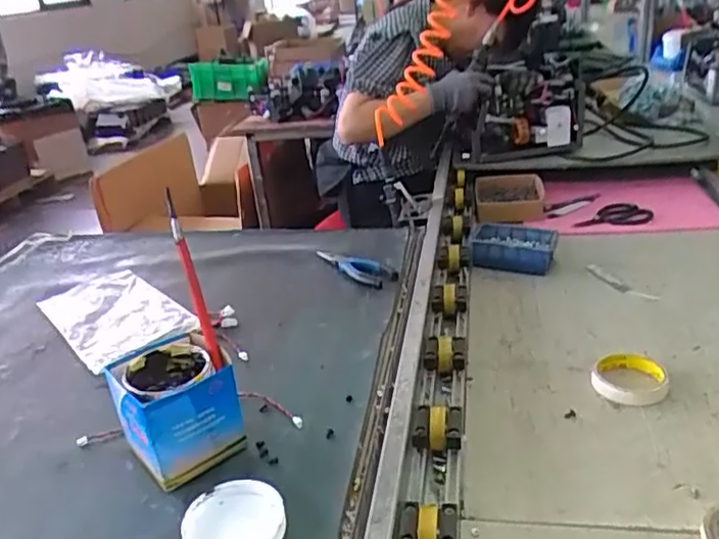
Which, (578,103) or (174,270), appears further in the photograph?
(578,103)

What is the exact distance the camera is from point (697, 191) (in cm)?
134.4

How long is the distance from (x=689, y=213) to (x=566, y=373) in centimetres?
63.0

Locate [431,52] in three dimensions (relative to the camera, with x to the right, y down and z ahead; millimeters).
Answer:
(156, -471, 1383)

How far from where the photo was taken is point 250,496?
585mm

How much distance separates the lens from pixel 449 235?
118.8 centimetres

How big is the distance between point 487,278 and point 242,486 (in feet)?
2.00

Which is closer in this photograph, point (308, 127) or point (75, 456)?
point (75, 456)

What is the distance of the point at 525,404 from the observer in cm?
79.1

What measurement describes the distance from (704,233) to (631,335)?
0.45 m

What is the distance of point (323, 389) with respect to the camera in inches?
28.72

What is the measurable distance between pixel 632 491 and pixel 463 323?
0.34 meters

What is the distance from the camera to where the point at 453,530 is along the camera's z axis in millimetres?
569

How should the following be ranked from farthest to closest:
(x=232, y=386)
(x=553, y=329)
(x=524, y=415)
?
(x=553, y=329) > (x=524, y=415) > (x=232, y=386)

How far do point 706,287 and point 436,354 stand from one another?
486 mm

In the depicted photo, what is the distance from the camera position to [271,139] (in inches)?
78.41

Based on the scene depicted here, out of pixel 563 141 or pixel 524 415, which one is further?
pixel 563 141

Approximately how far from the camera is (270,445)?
64.5 cm

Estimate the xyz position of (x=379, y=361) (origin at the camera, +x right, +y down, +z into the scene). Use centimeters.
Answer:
(2.4, 11.2, 77.0)

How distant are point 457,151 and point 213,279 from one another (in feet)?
2.44

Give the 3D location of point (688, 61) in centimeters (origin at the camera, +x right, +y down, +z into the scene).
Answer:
(99.4, -62.7, 192.4)

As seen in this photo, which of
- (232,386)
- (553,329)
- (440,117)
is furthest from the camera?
(440,117)

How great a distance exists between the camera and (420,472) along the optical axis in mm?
678
